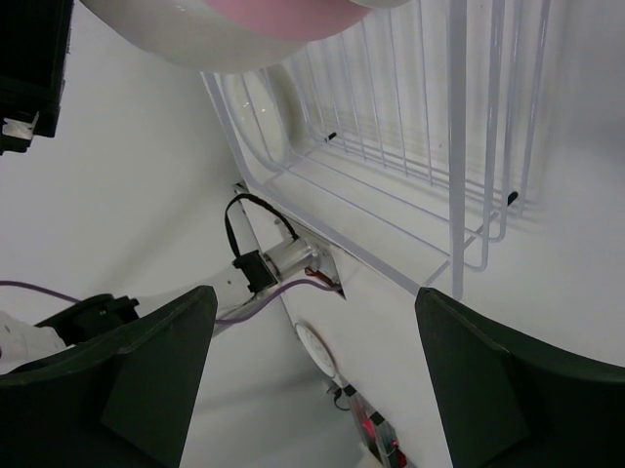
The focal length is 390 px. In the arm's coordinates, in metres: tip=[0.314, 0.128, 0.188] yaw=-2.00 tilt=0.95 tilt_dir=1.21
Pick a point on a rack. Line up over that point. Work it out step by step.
Rack: at (422, 138)
Spot straight below the gripper: (594, 115)
Error right in the image ≈ -0.114 m
Error up in the image ≈ -0.089 m
Image right, in the arm's axes = (cos(yaw), sin(yaw)) = (cos(-2.00), sin(-2.00)) = (-0.416, -0.909)
Image up, in the arm's axes = (-sin(yaw), cos(yaw)) = (0.909, -0.416)
Move = error right · image right + error up · image up = -0.114 · (-0.416, -0.909) + (-0.089) · (0.909, -0.416) = (-0.033, 0.141) m
New position = tip + move = (0.314, 0.128) + (-0.033, 0.141) = (0.281, 0.269) m
Distance to move = √((-0.033)² + 0.141²) = 0.145 m
Lined up before moving (within 0.02 m)? 0.145 ≥ 0.02, so no
